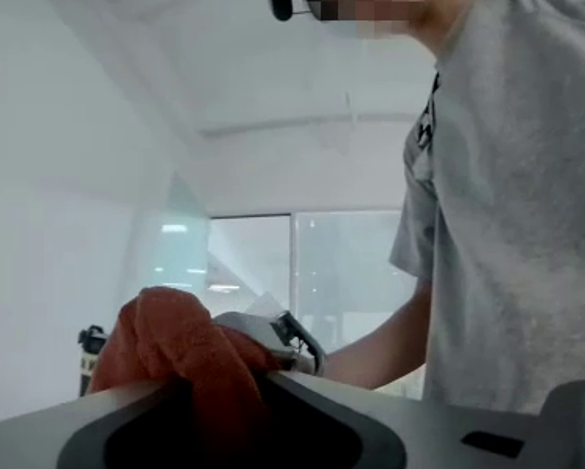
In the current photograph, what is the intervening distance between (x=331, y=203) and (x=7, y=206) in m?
2.464

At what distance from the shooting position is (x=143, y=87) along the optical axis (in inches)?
54.78

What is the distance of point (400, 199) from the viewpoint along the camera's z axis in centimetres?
247.7

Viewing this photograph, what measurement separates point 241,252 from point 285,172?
100.8 cm

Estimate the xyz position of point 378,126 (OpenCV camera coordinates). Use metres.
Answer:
(0.974, -1.178, 2.592)

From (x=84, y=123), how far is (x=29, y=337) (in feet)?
3.584

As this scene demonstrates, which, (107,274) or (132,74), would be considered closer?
(107,274)

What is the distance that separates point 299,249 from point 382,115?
5.621ft

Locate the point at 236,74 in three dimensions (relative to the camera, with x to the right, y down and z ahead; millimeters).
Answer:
(-464, -1572, 2076)

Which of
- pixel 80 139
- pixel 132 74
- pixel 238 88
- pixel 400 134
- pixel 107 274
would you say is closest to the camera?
pixel 80 139

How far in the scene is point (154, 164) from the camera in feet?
5.026

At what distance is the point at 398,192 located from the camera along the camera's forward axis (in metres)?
2.491

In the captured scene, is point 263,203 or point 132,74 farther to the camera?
point 263,203

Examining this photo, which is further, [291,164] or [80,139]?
[291,164]

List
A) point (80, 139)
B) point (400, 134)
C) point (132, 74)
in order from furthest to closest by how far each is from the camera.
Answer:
point (400, 134)
point (132, 74)
point (80, 139)

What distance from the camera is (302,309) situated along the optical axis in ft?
7.988

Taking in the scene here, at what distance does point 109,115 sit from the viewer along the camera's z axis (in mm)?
1057

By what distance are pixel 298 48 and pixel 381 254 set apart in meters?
2.078

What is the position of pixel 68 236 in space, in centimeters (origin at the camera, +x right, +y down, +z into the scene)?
(-103.4, -1.2, 80.1)

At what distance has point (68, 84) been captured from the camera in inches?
29.38

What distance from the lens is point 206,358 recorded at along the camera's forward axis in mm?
87

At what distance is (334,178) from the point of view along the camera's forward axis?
99.12 inches

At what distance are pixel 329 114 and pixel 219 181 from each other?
4.605 ft
